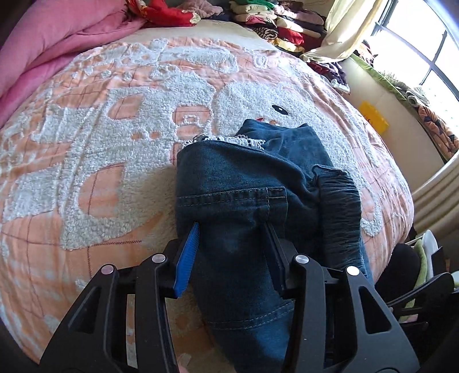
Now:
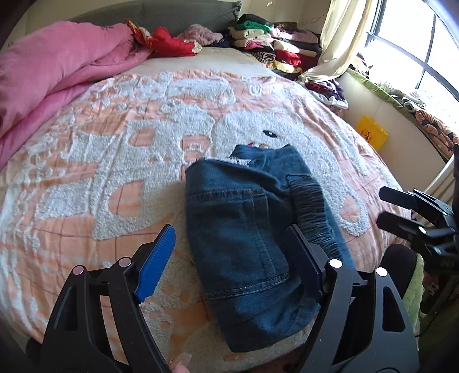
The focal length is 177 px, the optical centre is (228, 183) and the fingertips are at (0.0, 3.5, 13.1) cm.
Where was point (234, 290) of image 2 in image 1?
[243, 322]
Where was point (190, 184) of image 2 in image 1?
[185, 174]
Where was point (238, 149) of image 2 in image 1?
[247, 125]
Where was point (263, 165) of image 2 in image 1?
[280, 148]
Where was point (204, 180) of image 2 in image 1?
[204, 174]
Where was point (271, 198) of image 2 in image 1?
[293, 203]
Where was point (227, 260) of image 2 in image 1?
[235, 280]
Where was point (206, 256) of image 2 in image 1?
[209, 273]
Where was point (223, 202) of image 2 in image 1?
[229, 209]
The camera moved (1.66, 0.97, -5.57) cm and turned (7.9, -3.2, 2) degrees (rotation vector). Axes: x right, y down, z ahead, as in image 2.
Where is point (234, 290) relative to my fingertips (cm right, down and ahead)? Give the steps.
In image 1: (243, 322)
Lens distortion: too large to triangulate
Estimated depth ≈ 12.2 cm
Right of the camera ≈ 0.5 cm
Down from the camera ≈ 8.5 cm
From the fingertips = (right, down, depth) - fingertips = (0.5, 8.5, 12.2) - (0.0, 3.5, 13.1) = (0.5, 5.0, -0.9) cm
Would the fingertips close on that exact spot? no
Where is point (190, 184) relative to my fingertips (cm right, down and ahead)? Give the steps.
In image 1: (185, 174)
Lens distortion: small
Corrected for the turn = (185, 174) rotated by (-7.9, 3.2, -2) degrees = (195, 200)
Disparity in y = 200 - 184 = 16 px
Pixels from centre = 200 - 183 = 17 px
Depth = (focal length × move down - pixels from centre × move ahead) / disparity = (177 × 0.97 - 17 × (-5.57)) / 16 = (171.69 - (-94.69)) / 16 = 266.38 / 16 = 16.6 cm
Right of the camera = (x - centre x) × depth / focal length = (190 - 228) × 16.6 / 177 = -3.6 cm
Down from the camera = (y - centre y) × depth / focal length = (184 - 183) × 16.6 / 177 = 0.1 cm
From the fingertips = (right, down, depth) - fingertips = (-3.6, 0.1, 16.6) - (0.0, 3.5, 13.1) = (-3.6, -3.4, 3.5) cm
Would the fingertips close on that exact spot? no
